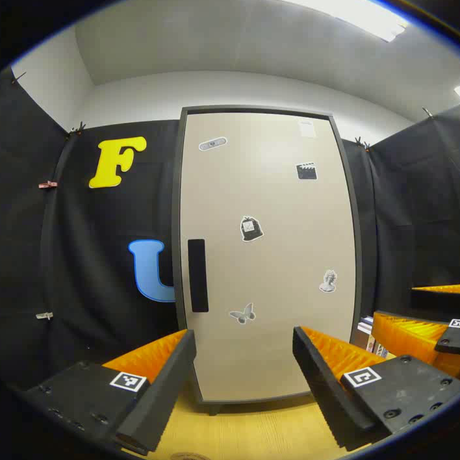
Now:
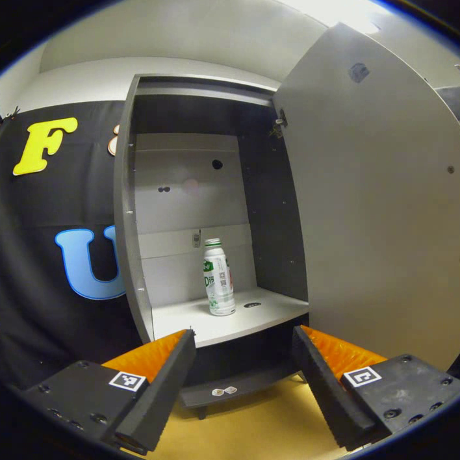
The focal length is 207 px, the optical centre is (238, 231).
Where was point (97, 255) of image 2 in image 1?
[165, 263]
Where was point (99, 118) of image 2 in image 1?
[166, 138]
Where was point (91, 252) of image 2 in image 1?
[160, 260]
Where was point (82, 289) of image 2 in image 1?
[147, 291]
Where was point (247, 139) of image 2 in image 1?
hidden
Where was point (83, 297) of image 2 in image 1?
[147, 298]
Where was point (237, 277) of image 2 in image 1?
hidden
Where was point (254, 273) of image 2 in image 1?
hidden
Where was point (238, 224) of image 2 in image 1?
hidden
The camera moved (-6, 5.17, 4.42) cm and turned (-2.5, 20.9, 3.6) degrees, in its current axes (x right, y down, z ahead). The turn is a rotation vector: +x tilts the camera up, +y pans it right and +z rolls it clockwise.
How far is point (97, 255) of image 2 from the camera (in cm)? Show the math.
Match in image 1: (165, 263)
Lens distortion: too large to triangulate
Depth by eye ~ 64.7 cm
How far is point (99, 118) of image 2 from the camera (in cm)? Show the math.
Match in image 1: (166, 138)
Lens distortion: too large to triangulate
Depth by eye ~ 68.2 cm
